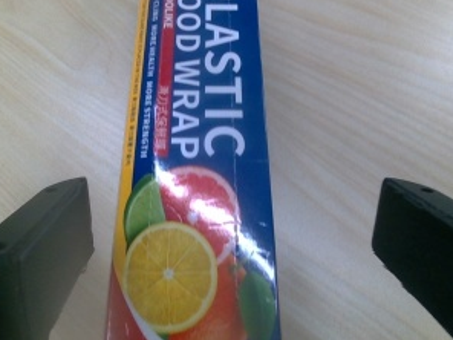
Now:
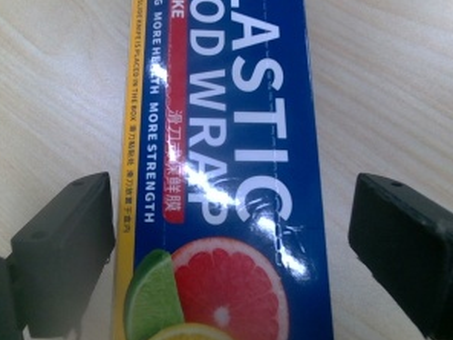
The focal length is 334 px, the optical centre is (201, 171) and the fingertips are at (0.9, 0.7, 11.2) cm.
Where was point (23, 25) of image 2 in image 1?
[58, 50]
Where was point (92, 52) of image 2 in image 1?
[109, 67]
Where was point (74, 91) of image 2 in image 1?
[95, 96]
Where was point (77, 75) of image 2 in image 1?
[97, 85]
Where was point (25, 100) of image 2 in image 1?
[57, 104]
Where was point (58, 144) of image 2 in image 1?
[81, 135]
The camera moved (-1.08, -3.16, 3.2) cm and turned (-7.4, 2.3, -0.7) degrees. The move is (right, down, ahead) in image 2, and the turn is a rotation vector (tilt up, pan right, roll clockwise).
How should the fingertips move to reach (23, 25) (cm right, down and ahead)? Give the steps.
Same point in image 1: (58, 50)
Lens distortion: small
Without the rotation = (58, 50) rotated by (7.4, -2.3, 0.7) degrees = (35, -6)
Parallax in y = -6 - 25 = -31 px
Pixels from centre = -6 - 171 = -177 px
Depth = (focal length × move down - pixels from centre × move ahead) / parallax = (334 × (-3.16) - (-177) × 3.2) / (-31) = (-1055.44 - (-566.4)) / (-31) = -489.04 / (-31) = 15.8 cm
Right of the camera = (x - centre x) × depth / focal length = (23 - 201) × 15.8 / 334 = -8.4 cm
Down from the camera = (y - centre y) × depth / focal length = (25 - 171) × 15.8 / 334 = -6.9 cm
From the fingertips = (right, down, depth) - fingertips = (-8.4, -6.9, 15.8) - (0.9, 0.7, 11.2) = (-9.3, -7.6, 4.6) cm
Would the fingertips close on that exact spot? no
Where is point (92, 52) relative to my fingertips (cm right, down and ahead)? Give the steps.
Same point in image 1: (109, 67)
Lens distortion: small
Without the rotation = (109, 67) rotated by (7.4, -2.3, 0.7) degrees = (91, 14)
Parallax in y = 14 - 52 = -38 px
Pixels from centre = 14 - 171 = -157 px
Depth = (focal length × move down - pixels from centre × move ahead) / parallax = (334 × (-3.16) - (-157) × 3.2) / (-38) = (-1055.44 - (-502.4)) / (-38) = -553.04 / (-38) = 14.6 cm
Right of the camera = (x - centre x) × depth / focal length = (92 - 201) × 14.6 / 334 = -4.8 cm
Down from the camera = (y - centre y) × depth / focal length = (52 - 171) × 14.6 / 334 = -5.2 cm
From the fingertips = (right, down, depth) - fingertips = (-4.8, -5.2, 14.6) - (0.9, 0.7, 11.2) = (-5.7, -5.9, 3.4) cm
Would the fingertips close on that exact spot? no
